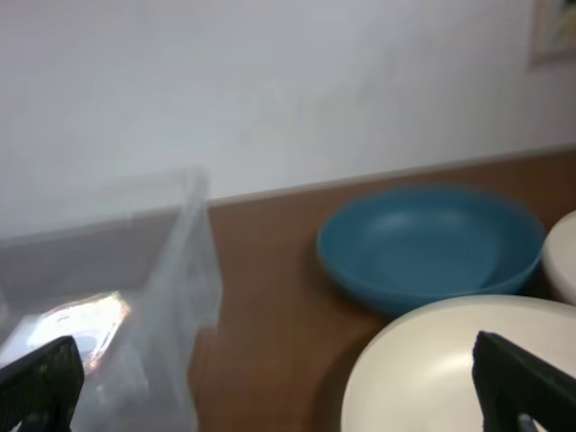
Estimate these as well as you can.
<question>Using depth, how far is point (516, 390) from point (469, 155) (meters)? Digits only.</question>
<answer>0.615</answer>
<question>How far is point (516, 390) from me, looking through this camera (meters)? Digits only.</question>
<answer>0.075</answer>
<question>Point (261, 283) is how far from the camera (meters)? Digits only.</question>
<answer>0.431</answer>
